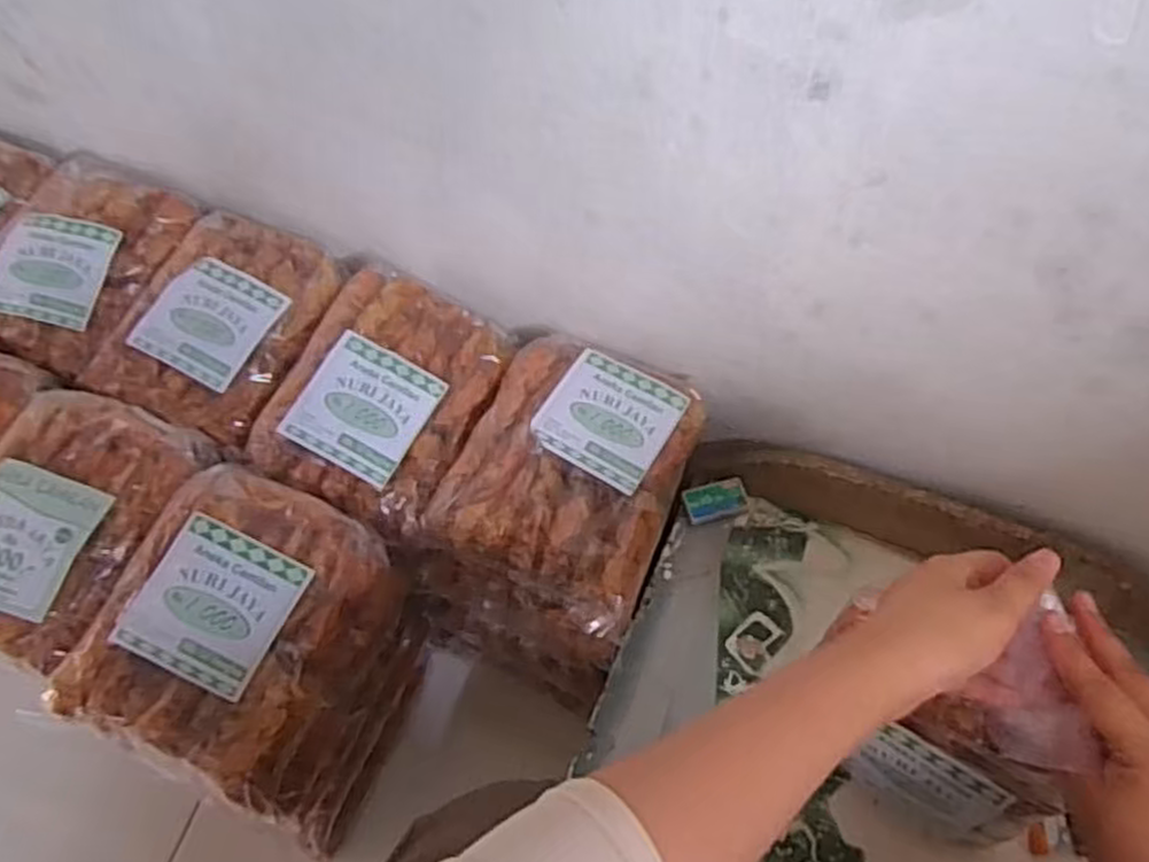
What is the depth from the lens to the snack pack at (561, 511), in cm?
69.0
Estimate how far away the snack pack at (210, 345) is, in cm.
73.6
